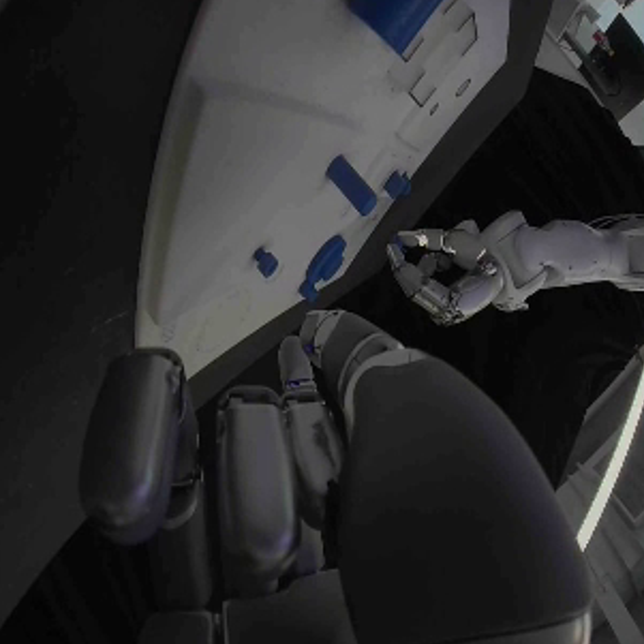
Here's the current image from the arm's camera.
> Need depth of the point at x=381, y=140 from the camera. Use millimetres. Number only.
246
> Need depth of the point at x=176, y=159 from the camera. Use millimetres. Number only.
105
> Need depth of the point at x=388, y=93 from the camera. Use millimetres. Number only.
195
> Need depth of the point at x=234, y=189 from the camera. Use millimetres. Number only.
137
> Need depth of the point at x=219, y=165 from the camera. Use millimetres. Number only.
118
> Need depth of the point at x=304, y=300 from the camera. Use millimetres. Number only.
467
